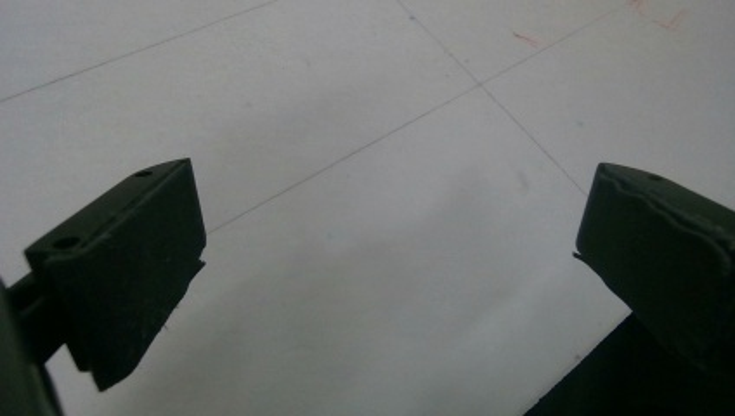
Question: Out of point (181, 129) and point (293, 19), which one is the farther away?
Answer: point (293, 19)

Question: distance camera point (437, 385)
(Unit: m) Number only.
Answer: 0.121

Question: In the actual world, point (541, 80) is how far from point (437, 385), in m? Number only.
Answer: 0.143

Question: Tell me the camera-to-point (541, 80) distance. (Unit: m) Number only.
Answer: 0.177

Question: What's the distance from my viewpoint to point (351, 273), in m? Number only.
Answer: 0.133

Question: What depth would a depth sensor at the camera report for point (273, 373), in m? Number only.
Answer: 0.117

